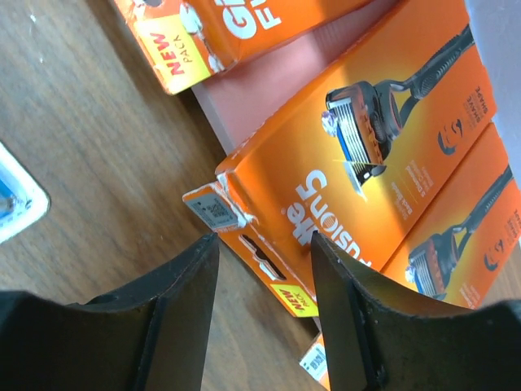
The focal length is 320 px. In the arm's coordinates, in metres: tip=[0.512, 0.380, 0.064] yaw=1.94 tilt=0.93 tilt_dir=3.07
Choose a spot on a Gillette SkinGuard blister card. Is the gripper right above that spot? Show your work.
Gillette SkinGuard blister card: pixel (24, 203)
Going straight down, the gripper lands at: (264, 239)
Gap right in the image ≈ -0.095 m
Gap up in the image ≈ 0.017 m
Image right, in the arm's axes = (cos(yaw), sin(yaw)) = (cos(1.94), sin(1.94)) = (-0.361, 0.933)
Image up, in the arm's axes = (-sin(yaw), cos(yaw)) = (-0.933, -0.361)
Move = gap right * image right + gap up * image up = -0.095 * (-0.361, 0.933) + 0.017 * (-0.933, -0.361) = (0.018, -0.095) m
Target = tip + move = (0.512, 0.380) + (0.018, -0.095) = (0.530, 0.285) m
Distance to move = sqrt(0.018^2 + (-0.095)^2) = 0.097 m
Lined up (within 0.02 m)? 0.097 >= 0.02, so no
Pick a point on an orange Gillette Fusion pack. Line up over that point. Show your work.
Orange Gillette Fusion pack: pixel (353, 158)
Going straight down, the gripper lands at: (264, 239)
Gap right in the image ≈ 0.043 m
Gap up in the image ≈ 0.038 m
Image right, in the arm's axes = (cos(yaw), sin(yaw)) = (cos(1.94), sin(1.94)) = (-0.361, 0.933)
Image up, in the arm's axes = (-sin(yaw), cos(yaw)) = (-0.933, -0.361)
Move = gap right * image right + gap up * image up = 0.043 * (-0.361, 0.933) + 0.038 * (-0.933, -0.361) = (-0.051, 0.026) m
Target = tip + move = (0.512, 0.380) + (-0.051, 0.026) = (0.461, 0.406) m
Distance to move = sqrt((-0.051)^2 + 0.026^2) = 0.057 m
Lined up before moving (within 0.02 m)? 0.057 >= 0.02, so no
